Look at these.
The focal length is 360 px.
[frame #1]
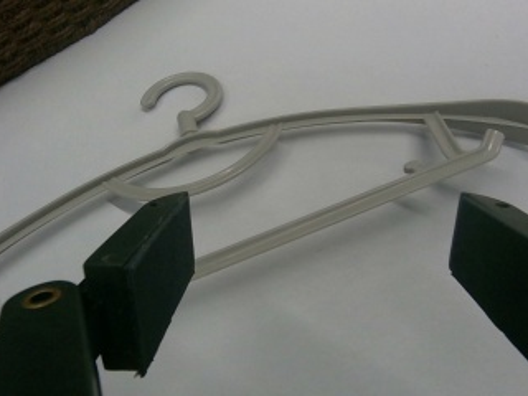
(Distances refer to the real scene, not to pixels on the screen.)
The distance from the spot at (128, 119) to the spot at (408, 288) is 23.6 cm.
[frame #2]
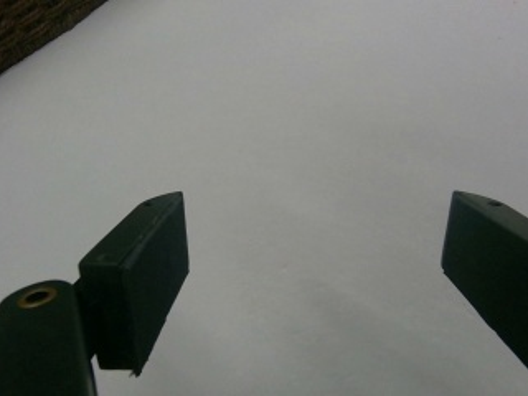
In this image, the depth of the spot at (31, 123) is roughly 28.0 cm.
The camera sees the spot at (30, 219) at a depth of 23.0 cm.
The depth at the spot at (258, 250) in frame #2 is 18.5 cm.
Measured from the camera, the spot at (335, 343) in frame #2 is 15.4 cm away.
